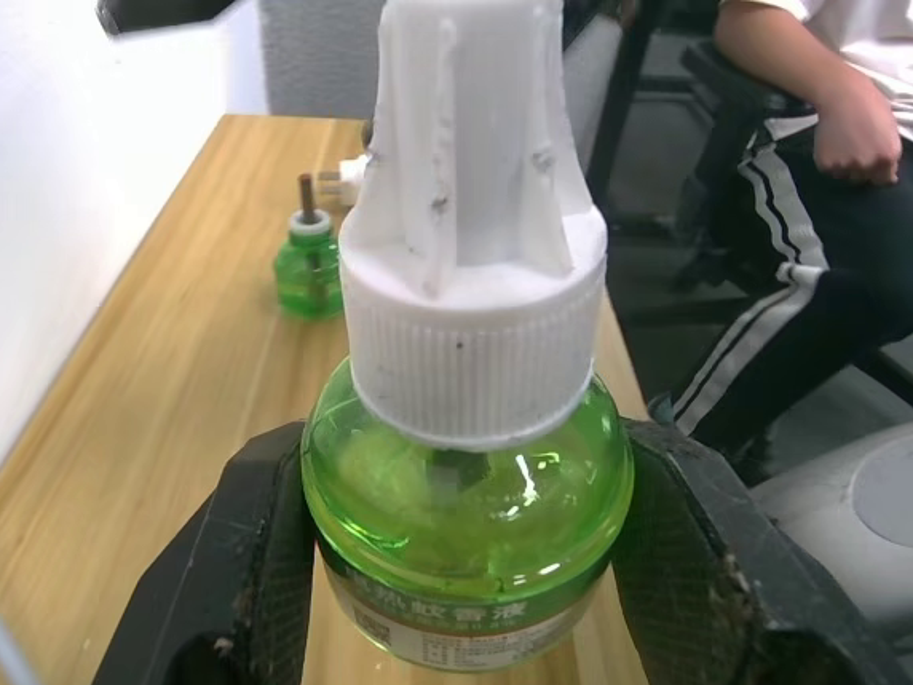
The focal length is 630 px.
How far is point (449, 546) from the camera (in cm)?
6.9
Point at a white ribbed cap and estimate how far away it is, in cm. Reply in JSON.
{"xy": [474, 238], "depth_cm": 5.8}
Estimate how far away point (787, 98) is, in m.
0.849
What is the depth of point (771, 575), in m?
0.061
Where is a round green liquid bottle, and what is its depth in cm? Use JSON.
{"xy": [466, 558], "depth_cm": 6.9}
